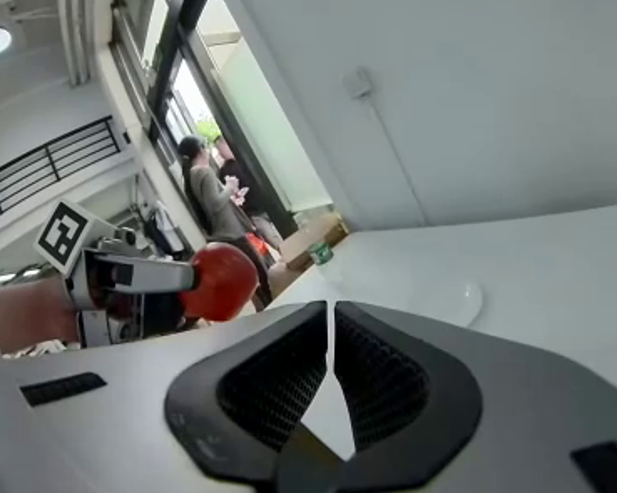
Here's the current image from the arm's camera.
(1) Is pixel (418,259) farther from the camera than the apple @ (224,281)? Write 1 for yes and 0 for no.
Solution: 1
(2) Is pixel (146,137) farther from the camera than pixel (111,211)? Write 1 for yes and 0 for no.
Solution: 0
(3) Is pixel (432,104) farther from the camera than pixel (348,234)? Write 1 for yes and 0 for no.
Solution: 0
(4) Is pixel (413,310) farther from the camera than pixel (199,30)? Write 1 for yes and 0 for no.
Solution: 0
